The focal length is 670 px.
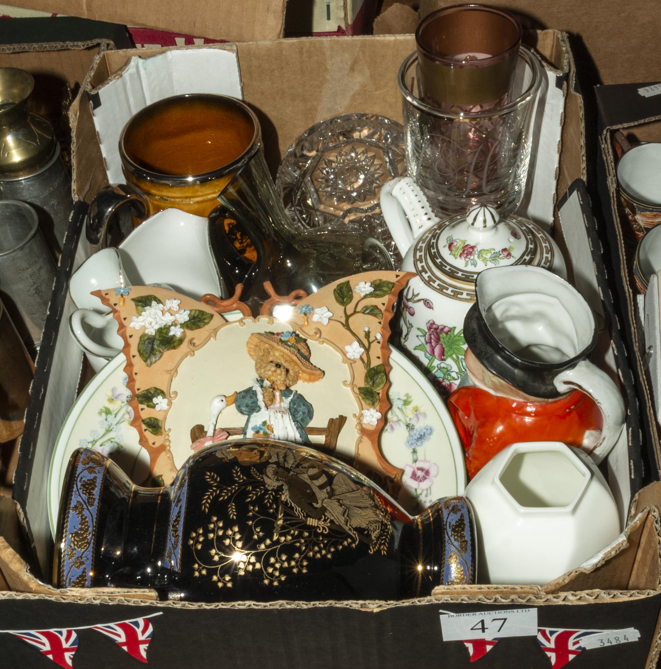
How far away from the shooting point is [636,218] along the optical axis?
0.77m

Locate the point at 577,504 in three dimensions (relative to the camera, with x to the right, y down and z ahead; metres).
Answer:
(0.16, 0.11, 0.43)

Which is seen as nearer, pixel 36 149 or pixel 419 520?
pixel 419 520

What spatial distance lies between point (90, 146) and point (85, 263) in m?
0.21

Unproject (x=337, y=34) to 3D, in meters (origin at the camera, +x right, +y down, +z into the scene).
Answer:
(0.01, -0.46, 1.01)

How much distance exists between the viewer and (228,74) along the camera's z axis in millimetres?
830

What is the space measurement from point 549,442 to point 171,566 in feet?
0.89

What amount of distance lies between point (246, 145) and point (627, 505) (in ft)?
1.69

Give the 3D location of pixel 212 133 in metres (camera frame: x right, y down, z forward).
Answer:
(-0.13, -0.23, 0.76)

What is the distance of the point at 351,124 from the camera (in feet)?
2.83

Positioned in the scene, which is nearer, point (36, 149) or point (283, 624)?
point (283, 624)

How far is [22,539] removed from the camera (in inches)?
18.1

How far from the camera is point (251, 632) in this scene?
1.28 feet

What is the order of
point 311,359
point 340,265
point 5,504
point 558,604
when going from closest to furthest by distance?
point 558,604, point 5,504, point 311,359, point 340,265

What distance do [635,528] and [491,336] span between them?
0.52 feet

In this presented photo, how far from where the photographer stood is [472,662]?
1.34ft

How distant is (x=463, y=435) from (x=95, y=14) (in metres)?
0.73

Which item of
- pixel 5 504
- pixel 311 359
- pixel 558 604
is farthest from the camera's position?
pixel 311 359

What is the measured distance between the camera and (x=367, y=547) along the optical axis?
0.43 m

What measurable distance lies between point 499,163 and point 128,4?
0.54 meters

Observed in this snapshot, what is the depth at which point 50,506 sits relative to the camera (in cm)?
55

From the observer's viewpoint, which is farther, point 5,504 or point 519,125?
point 519,125

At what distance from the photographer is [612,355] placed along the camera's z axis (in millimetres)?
587
